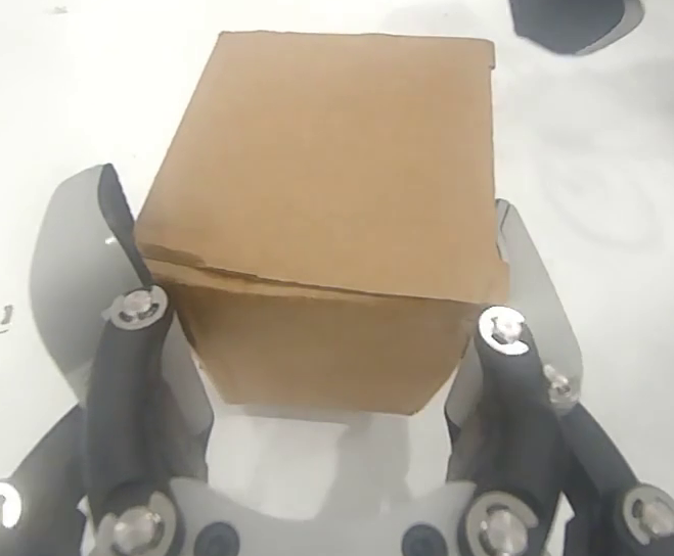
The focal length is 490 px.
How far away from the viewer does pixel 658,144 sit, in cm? That's 27.9 centimetres.
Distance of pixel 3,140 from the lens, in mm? It's roughly 228 millimetres from the lens.
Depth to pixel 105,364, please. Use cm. Its depth is about 8.2 centimetres.
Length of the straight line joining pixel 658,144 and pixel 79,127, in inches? Around 12.8 inches.
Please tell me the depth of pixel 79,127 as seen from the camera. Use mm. 238 millimetres from the camera.
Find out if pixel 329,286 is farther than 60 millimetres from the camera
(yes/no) yes
